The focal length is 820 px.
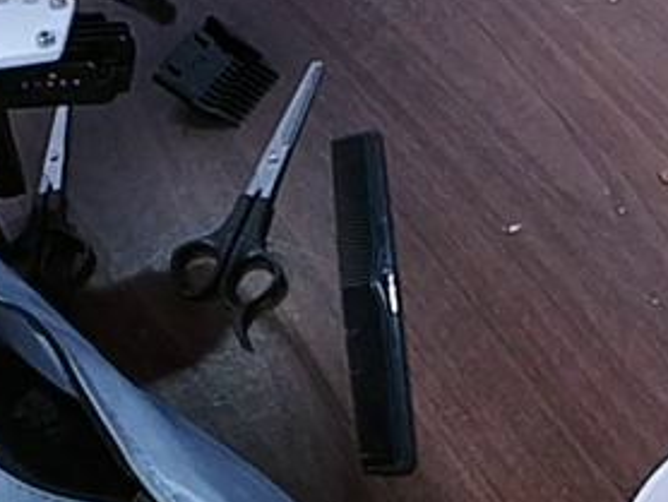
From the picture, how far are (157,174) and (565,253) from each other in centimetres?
20.3

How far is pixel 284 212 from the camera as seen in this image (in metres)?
0.39

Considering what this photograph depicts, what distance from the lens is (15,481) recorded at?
0.729 feet

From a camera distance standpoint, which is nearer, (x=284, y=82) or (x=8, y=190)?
(x=8, y=190)

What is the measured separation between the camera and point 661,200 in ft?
1.21

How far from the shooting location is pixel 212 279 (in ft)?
1.19

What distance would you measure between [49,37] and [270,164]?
14.2cm

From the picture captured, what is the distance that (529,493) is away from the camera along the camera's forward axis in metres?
0.30

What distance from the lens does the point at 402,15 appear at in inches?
17.77

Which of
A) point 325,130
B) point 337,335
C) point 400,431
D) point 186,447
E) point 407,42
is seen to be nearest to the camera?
point 186,447

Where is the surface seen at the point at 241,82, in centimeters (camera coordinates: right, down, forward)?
(-4.9, -8.9, 42.7)

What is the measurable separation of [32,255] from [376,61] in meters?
0.21

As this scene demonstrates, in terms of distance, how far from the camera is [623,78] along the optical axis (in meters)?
0.41

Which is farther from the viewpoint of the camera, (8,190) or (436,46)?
(436,46)

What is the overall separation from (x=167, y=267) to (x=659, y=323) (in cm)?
22.4

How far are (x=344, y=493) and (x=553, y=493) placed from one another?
0.272ft

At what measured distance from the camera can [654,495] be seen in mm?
239

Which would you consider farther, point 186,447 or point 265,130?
point 265,130

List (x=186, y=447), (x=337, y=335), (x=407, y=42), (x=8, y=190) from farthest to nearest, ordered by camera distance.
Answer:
(x=407, y=42) → (x=8, y=190) → (x=337, y=335) → (x=186, y=447)

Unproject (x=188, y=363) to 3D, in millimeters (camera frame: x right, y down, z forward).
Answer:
(-63, 48, 348)

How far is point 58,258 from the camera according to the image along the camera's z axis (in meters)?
0.38

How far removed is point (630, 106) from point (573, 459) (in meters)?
0.19

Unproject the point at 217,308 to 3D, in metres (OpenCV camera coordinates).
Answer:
(-0.052, 0.025, 0.361)
